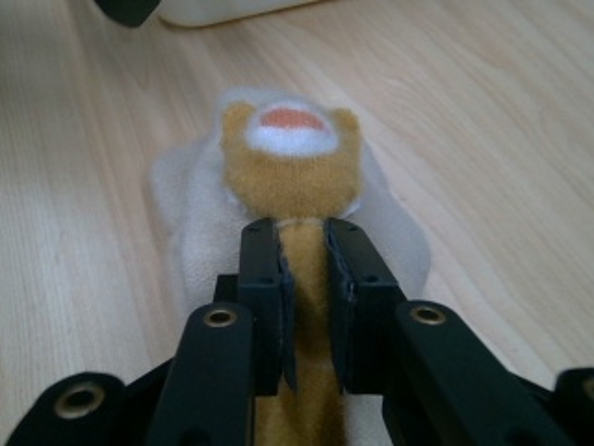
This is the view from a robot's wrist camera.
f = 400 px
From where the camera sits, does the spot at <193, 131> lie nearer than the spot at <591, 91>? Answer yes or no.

yes

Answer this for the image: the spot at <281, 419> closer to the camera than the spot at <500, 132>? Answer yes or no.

yes

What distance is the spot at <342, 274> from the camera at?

8.2 centimeters

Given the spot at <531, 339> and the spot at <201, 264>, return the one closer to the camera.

the spot at <201, 264>

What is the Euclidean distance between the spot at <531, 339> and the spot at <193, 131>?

20.7 centimeters

